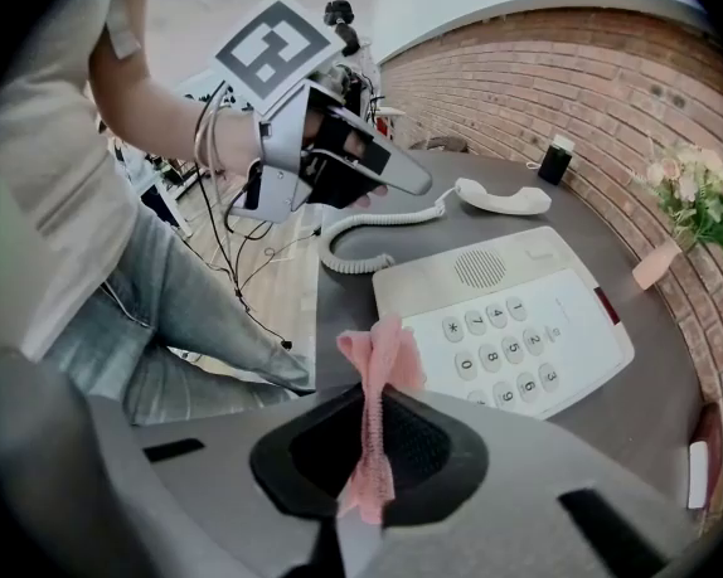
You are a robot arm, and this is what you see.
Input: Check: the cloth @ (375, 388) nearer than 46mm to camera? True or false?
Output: false
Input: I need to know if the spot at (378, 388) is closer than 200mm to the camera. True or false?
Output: true
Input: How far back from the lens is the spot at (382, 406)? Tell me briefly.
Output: Somewhere near 95mm.
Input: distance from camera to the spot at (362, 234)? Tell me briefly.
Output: The camera is 252mm from the spot at (362, 234).
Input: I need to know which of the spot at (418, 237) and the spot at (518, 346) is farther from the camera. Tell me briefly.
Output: The farther one is the spot at (418, 237).
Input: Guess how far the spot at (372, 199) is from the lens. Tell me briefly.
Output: 312mm.
